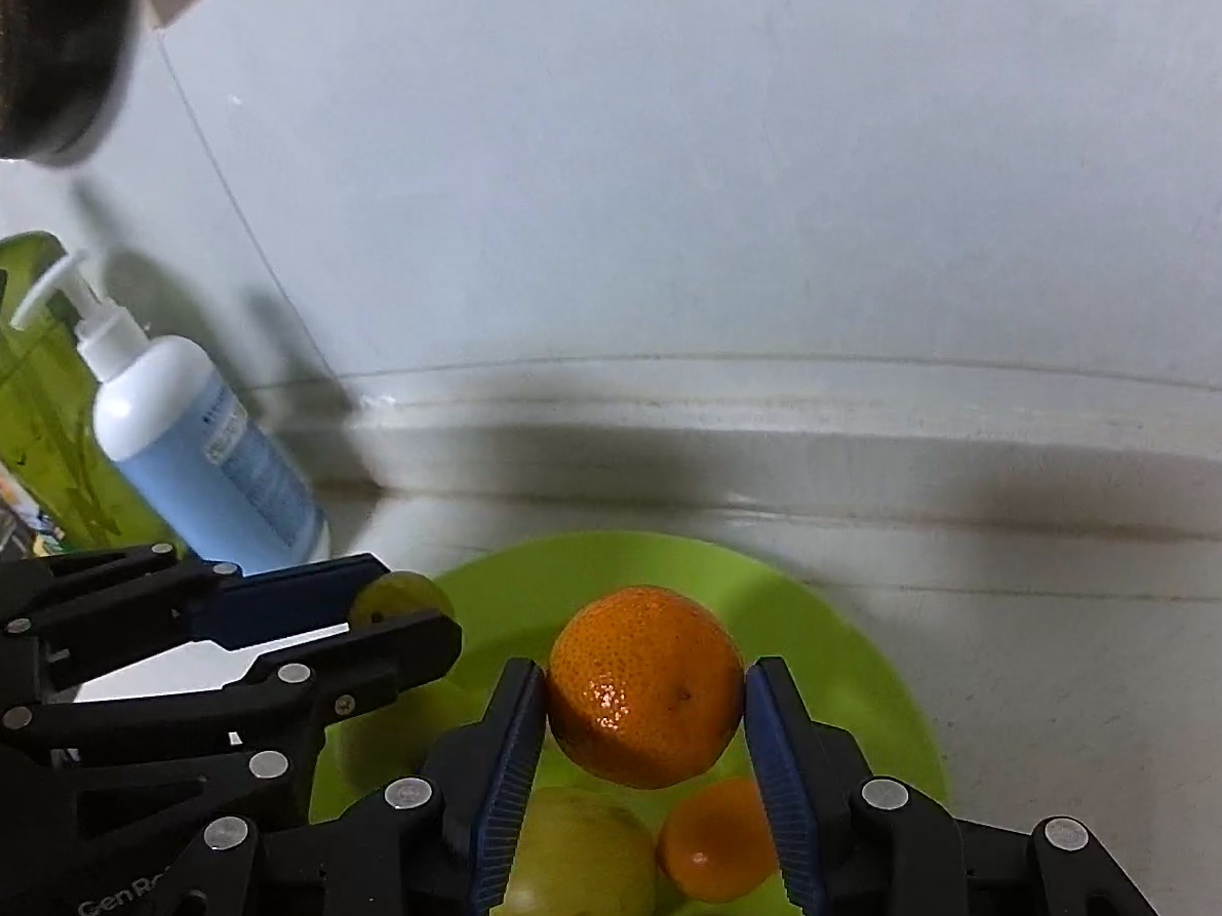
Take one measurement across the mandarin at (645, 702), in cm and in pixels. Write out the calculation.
True size ~ 4.0 cm
Edges: (645, 585), (645, 789)
Size in pixels = 789 - 585 = 204 px
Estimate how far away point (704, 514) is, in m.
0.25
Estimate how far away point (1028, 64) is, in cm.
10.7
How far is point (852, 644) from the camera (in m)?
0.18
